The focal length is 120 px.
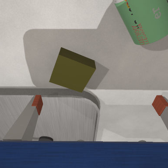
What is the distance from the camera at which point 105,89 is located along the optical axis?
0.453 feet

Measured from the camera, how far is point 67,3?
88 mm

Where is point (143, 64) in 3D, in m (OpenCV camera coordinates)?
(0.055, -0.018, 0.120)

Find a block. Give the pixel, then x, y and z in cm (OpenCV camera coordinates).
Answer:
(72,70), at (-1.0, -1.1, 10.5)

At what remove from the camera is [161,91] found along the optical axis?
142 millimetres

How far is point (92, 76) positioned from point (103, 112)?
5.9 cm

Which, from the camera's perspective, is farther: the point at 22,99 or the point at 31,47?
the point at 22,99

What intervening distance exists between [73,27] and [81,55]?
0.024 metres

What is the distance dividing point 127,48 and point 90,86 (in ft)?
0.169

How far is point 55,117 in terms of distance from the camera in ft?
0.531

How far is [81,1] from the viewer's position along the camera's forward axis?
0.087 meters

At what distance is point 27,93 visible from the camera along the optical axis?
0.128 meters

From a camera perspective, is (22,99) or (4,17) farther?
(22,99)

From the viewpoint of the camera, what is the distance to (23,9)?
0.089m

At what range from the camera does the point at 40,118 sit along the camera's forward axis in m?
0.164

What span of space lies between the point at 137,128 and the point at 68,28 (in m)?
0.163

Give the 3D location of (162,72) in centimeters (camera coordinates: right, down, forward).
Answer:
(7.6, -1.1, 12.6)

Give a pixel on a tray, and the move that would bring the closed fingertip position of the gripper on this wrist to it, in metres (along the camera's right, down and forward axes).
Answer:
(51,117), offset (-0.055, 0.030, 0.043)
